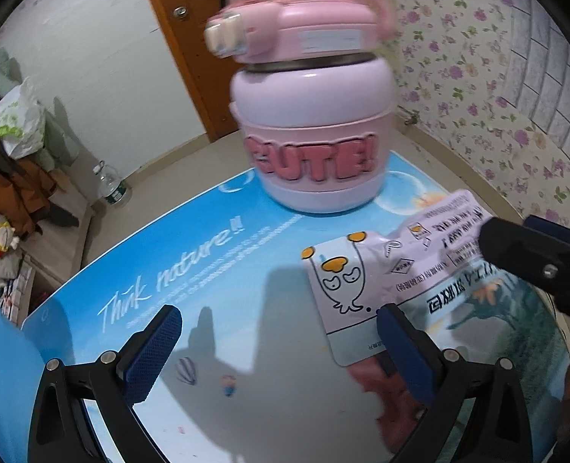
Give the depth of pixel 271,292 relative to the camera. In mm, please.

It's roughly 132 millimeters from the lens.

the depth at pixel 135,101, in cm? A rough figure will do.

Pixel 135,101 sits about 97 centimeters away.

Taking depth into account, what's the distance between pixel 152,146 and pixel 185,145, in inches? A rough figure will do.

Roughly 9 inches.

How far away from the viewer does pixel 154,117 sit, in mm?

Somewhere near 1101 millimeters.

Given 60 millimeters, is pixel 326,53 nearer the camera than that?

No.

